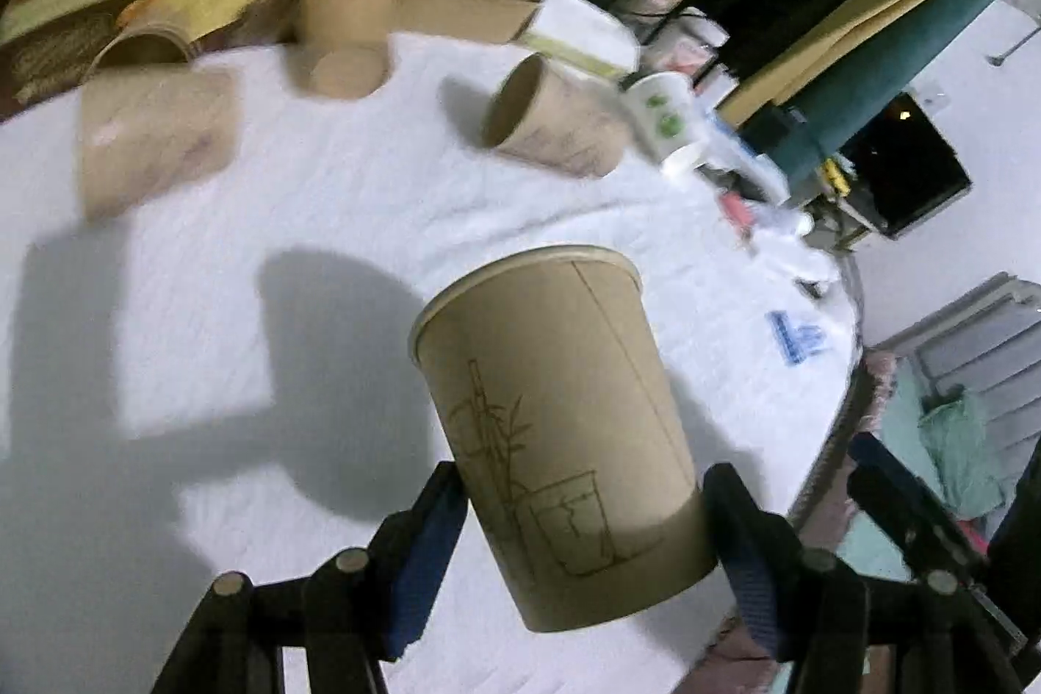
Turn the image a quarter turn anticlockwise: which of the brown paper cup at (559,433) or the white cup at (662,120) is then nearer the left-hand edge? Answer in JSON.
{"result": "the white cup"}
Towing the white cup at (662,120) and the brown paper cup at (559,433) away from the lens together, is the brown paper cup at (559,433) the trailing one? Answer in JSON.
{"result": "yes"}
